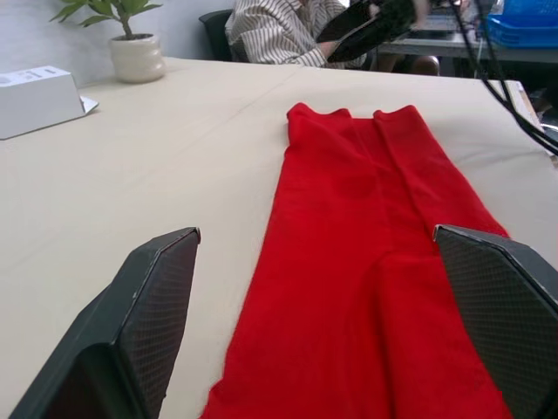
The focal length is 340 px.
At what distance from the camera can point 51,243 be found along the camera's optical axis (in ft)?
0.884

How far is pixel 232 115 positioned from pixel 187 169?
0.569 ft

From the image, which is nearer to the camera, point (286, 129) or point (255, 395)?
point (255, 395)

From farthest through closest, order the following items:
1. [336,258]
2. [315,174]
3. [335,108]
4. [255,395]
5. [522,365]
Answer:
[335,108] → [315,174] → [336,258] → [255,395] → [522,365]

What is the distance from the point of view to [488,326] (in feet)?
0.247

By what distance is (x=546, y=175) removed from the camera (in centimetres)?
32.8

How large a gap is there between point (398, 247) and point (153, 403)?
208mm

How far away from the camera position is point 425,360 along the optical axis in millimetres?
168

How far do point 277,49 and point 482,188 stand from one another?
2.510 feet

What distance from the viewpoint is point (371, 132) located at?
41.1 centimetres

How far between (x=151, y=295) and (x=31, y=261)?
0.247 m

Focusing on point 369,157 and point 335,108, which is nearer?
point 369,157

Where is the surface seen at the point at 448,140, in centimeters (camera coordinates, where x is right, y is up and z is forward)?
(20.0, 8.0, 40.1)

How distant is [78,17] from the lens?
0.602m

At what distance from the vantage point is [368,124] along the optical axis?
42.7 centimetres

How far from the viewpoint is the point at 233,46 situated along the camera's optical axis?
94.1 cm

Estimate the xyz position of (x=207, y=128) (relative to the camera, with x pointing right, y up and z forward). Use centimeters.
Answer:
(-9.7, 11.0, 47.1)

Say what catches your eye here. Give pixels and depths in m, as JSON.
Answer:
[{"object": "striped shirt", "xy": [288, 31], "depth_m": 0.921}]
